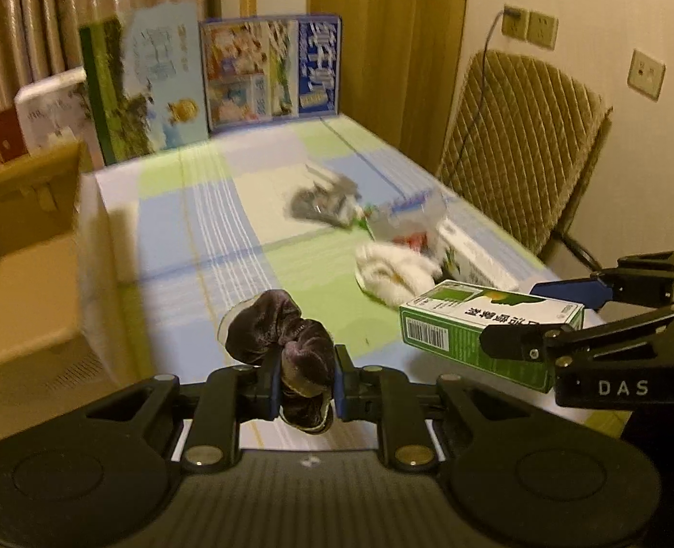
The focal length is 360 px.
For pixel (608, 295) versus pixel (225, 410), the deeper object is pixel (608, 295).
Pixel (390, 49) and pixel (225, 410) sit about 941 mm from each other.
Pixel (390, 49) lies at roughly 783 mm from the camera.
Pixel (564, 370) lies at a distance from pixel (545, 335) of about 29 mm.
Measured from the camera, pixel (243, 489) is 52 mm away.
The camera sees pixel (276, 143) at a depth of 616 mm.
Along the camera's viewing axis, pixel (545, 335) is 138 mm out.
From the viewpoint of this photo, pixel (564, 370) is 111 mm away.
